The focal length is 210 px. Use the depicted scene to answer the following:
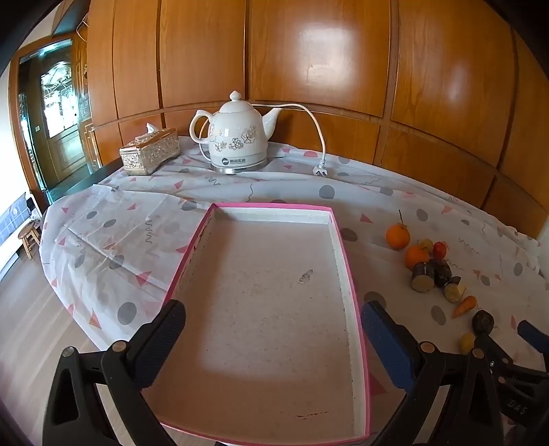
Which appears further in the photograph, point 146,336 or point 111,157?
point 111,157

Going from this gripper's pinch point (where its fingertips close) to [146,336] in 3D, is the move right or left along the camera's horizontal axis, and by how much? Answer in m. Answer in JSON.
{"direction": "left", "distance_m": 0.050}

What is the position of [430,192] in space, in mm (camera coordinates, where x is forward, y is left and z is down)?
(434, -416, -123)

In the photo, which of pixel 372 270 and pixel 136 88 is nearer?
pixel 372 270

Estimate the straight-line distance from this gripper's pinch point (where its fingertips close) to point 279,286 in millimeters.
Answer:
109

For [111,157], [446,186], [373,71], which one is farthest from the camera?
[111,157]

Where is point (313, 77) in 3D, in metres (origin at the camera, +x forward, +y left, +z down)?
(0.406, -0.102, -0.406)

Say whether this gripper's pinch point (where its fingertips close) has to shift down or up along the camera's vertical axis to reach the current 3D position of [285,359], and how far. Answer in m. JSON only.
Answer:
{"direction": "down", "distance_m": 0.076}

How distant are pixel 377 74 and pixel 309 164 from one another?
0.306 metres

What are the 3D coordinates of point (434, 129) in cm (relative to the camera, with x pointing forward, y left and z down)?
(35.7, -40.6, -27.6)

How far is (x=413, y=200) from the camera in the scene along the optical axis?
377 millimetres

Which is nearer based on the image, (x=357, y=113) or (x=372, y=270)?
(x=372, y=270)

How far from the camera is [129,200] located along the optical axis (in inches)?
15.85

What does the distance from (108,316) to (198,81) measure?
680 mm

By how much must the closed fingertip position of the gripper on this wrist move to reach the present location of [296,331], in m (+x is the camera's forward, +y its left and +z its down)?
(0.064, -0.024, 0.056)

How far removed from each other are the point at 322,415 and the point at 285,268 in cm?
17.4

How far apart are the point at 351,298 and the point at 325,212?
0.151 meters

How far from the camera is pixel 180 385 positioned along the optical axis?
145 millimetres

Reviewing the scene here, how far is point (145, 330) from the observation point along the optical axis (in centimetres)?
6.9

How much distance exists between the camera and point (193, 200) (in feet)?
1.253

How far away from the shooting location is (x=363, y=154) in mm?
488

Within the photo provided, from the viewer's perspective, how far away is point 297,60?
388 millimetres

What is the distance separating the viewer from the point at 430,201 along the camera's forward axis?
36.7 cm

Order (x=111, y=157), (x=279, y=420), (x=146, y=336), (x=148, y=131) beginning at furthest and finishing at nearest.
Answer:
1. (x=111, y=157)
2. (x=148, y=131)
3. (x=279, y=420)
4. (x=146, y=336)

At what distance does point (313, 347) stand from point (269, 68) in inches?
24.04

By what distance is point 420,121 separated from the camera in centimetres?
36.4

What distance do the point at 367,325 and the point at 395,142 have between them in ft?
1.712
